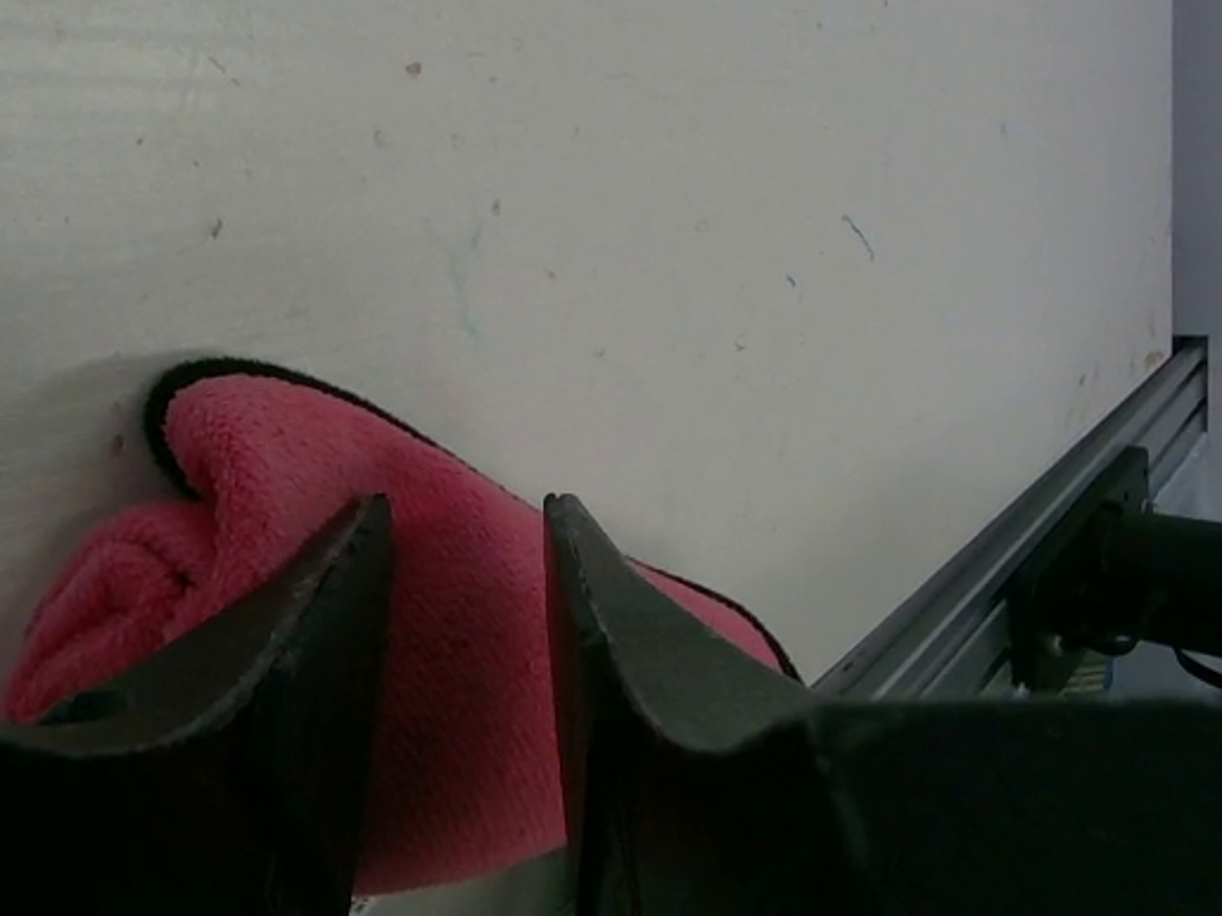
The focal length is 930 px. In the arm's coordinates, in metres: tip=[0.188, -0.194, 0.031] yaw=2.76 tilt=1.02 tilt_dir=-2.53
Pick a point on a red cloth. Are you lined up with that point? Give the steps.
Red cloth: pixel (278, 452)
Going straight down, the gripper lands at: (457, 504)
Error right in the picture: about -0.031 m
Error up in the picture: about 0.011 m
Picture right, in the arm's axes = (cos(yaw), sin(yaw)) = (cos(2.76), sin(2.76)) = (-0.928, 0.372)
Picture up, in the arm's axes = (-sin(yaw), cos(yaw)) = (-0.372, -0.928)
Move = error right * picture right + error up * picture up = -0.031 * (-0.928, 0.372) + 0.011 * (-0.372, -0.928) = (0.025, -0.022) m
Target = tip + move = (0.188, -0.194) + (0.025, -0.022) = (0.213, -0.216) m
Length of the move = sqrt(0.025^2 + (-0.022)^2) = 0.033 m
Lined up (within 0.02 m)? 0.033 >= 0.02, so no
